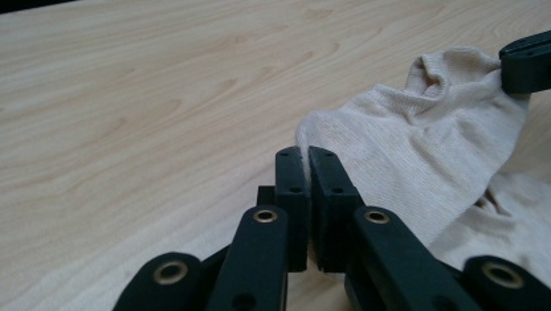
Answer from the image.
Looking through the camera, pixel x=250, y=37 is about 29 cm away.
Pixel x=154, y=150 appears at a camera distance of 19 cm.
Pixel x=412, y=111 appears at a camera distance of 16 cm.
Looking at pixel x=9, y=56 and pixel x=363, y=281, what sits nearer the lens is pixel x=363, y=281.
The depth of pixel x=298, y=74 is 25 cm.
Looking through the camera, pixel x=176, y=201 is about 17 cm away.
